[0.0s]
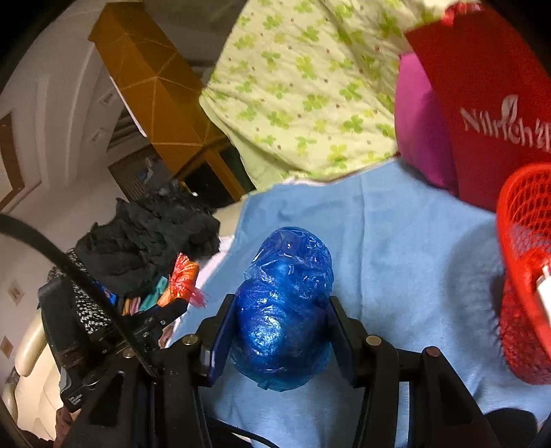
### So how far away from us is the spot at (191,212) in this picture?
96.3 centimetres

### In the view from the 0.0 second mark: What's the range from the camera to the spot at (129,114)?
252.5 centimetres

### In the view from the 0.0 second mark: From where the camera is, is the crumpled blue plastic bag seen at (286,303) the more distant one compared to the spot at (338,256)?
no

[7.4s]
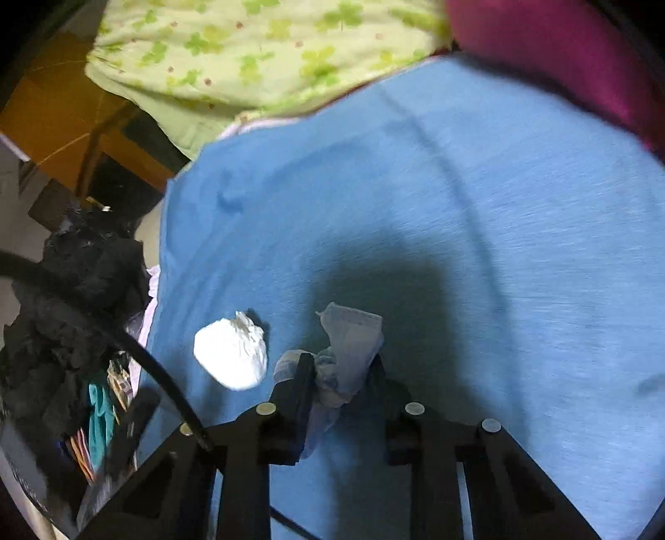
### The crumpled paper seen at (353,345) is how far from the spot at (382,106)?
29.1 centimetres

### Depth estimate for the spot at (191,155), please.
70.9 centimetres

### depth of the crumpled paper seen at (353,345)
11.0 centimetres

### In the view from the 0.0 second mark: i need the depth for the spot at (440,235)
28.1 centimetres

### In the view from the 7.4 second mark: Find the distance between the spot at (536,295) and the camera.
9.5 centimetres

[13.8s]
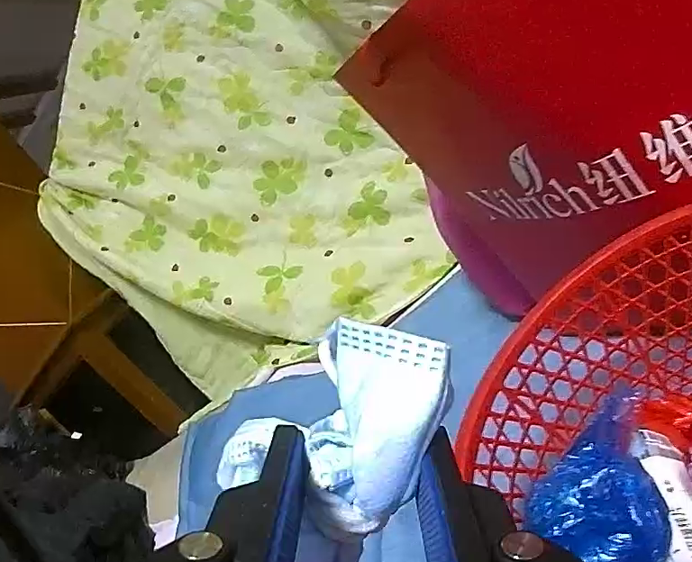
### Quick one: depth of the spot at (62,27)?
333.8 centimetres

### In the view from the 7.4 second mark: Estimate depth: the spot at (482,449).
5.7 centimetres

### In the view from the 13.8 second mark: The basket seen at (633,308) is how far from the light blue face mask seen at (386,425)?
25.1 centimetres

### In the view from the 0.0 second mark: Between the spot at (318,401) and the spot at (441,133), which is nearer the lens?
the spot at (318,401)

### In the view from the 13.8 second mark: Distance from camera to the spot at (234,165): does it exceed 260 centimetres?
no

